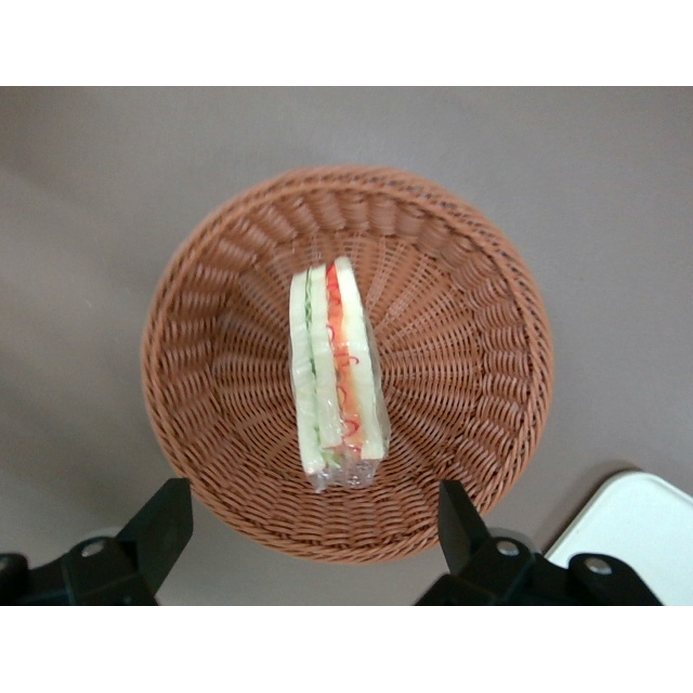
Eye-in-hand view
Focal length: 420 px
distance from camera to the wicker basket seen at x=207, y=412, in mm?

341

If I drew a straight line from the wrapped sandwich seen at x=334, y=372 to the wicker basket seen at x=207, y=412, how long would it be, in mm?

146

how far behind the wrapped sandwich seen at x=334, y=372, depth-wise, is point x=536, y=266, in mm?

85

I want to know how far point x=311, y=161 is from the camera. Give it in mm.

322

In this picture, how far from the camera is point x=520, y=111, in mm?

312

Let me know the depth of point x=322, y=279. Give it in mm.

282

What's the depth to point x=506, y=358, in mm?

312

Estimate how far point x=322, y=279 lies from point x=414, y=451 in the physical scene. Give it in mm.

166

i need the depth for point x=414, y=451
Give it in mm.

351

